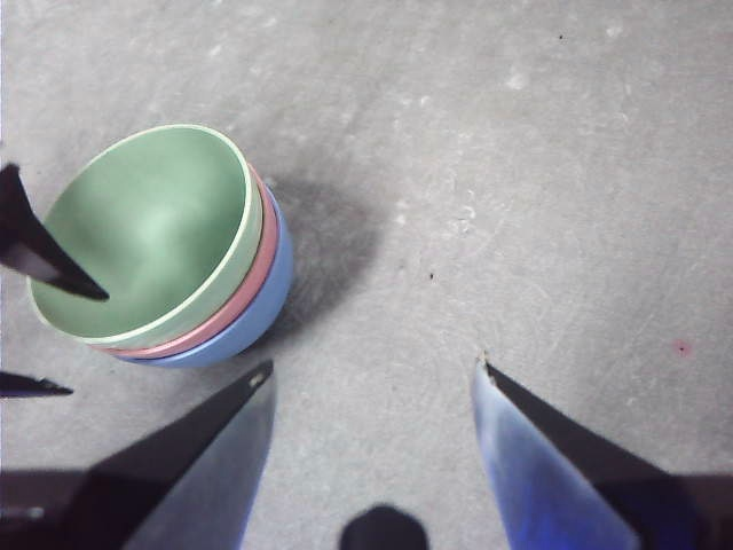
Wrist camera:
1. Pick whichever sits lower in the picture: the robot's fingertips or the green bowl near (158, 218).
The robot's fingertips
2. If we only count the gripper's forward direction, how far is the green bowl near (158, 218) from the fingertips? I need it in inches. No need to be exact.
About 10 inches
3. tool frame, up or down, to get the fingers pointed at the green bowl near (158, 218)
Down
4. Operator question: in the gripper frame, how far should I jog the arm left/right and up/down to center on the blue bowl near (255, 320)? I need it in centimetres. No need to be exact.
7 centimetres left / 7 centimetres down
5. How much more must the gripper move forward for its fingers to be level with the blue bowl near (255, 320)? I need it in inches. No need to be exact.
About 7 inches
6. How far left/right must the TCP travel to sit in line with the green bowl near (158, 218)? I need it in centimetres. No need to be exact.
16 centimetres left
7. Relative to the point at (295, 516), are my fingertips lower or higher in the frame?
Higher
